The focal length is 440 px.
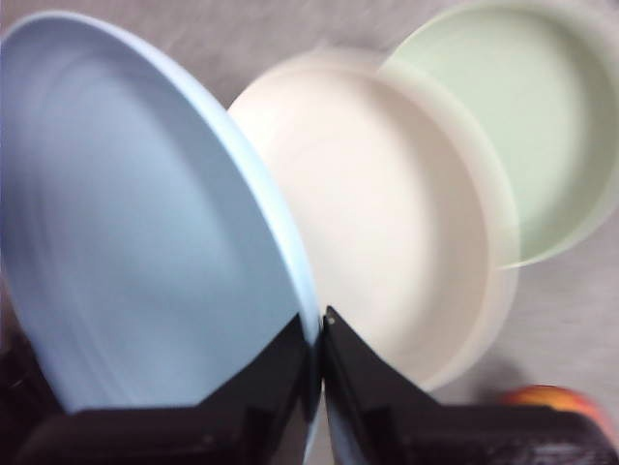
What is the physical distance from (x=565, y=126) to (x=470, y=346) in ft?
0.676

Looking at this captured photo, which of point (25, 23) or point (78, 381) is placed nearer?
point (25, 23)

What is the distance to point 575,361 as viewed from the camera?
0.422 m

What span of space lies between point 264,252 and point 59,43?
3.92 inches

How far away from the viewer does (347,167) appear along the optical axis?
26.6cm

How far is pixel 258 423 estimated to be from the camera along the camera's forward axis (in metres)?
0.065

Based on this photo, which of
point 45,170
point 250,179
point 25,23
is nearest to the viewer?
point 250,179

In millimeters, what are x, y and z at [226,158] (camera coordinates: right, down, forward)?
(-27, -22, 131)

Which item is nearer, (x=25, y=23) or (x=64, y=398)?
(x=25, y=23)

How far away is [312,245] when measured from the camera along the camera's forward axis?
294mm

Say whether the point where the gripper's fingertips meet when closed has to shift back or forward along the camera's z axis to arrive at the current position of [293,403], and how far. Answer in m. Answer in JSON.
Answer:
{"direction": "back", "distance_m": 0.041}

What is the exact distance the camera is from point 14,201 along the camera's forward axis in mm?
208

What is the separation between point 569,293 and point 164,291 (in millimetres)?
417

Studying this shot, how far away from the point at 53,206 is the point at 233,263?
0.103m

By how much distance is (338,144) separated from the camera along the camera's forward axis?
26.4cm

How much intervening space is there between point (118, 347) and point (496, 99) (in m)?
0.319

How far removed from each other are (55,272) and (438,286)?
0.199m

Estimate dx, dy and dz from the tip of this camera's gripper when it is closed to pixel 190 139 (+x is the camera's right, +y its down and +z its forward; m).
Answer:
(-0.041, -0.057, 0.010)

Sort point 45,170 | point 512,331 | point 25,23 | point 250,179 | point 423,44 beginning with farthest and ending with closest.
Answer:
point 512,331
point 423,44
point 45,170
point 25,23
point 250,179

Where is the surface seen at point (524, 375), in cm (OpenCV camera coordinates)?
(18.8, 12.8, 39.9)

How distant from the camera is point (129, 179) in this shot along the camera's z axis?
16.8 cm

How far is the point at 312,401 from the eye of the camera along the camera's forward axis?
0.116m

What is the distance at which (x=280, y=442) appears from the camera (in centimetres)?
8.2

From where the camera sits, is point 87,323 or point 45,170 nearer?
point 45,170

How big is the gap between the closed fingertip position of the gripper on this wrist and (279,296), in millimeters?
17

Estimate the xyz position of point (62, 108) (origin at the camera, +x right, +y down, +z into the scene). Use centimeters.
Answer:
(-9.7, -4.7, 16.9)

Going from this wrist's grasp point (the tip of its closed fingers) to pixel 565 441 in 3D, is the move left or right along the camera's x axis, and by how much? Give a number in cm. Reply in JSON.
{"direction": "right", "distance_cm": 3.0}
